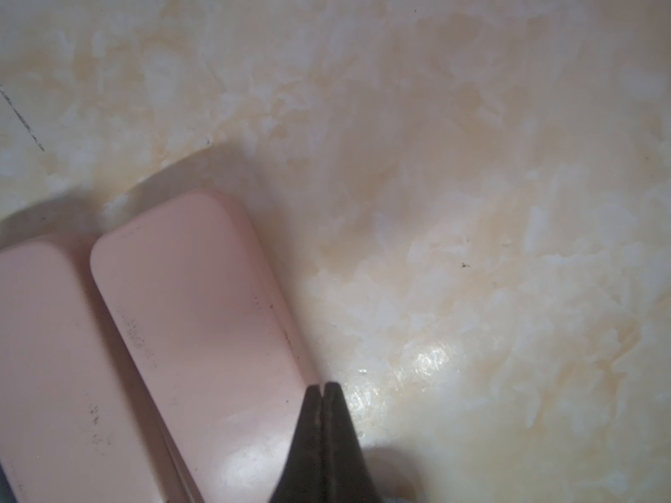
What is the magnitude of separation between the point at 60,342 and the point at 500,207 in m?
0.235

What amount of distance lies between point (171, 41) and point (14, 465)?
8.48 inches

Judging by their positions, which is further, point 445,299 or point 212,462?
point 445,299

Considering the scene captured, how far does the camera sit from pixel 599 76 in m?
0.162

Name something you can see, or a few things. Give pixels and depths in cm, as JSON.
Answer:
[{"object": "pink case", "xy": [195, 312], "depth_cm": 13.2}, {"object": "marbled tabletop", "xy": [482, 217], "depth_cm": 16.3}]

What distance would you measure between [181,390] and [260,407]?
0.039m

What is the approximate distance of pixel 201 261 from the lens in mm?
131

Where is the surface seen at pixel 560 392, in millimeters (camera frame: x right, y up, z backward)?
(128, -76, -171)

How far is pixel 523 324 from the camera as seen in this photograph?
0.549ft

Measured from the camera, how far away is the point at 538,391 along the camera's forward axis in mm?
170

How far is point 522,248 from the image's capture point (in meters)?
0.165

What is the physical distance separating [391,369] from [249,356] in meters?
0.082

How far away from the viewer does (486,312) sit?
0.544 feet

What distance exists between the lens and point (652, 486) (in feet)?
0.581

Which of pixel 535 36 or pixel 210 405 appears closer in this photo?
pixel 210 405

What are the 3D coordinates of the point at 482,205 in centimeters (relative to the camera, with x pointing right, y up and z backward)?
(8.1, 2.4, -16.2)

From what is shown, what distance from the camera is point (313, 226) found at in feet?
0.518
